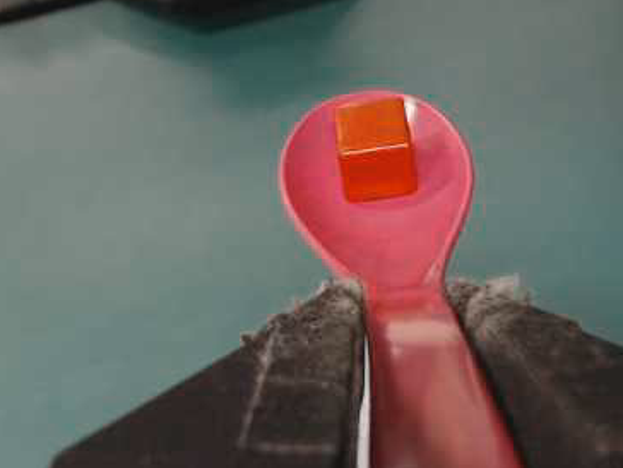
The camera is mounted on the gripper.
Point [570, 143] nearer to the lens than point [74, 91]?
yes
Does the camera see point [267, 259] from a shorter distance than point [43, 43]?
yes
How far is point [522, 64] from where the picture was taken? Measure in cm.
52.5 centimetres
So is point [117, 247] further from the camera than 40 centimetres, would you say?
yes
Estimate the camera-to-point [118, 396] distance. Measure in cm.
43.1 centimetres
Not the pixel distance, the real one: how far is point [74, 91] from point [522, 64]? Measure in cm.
22.9 centimetres
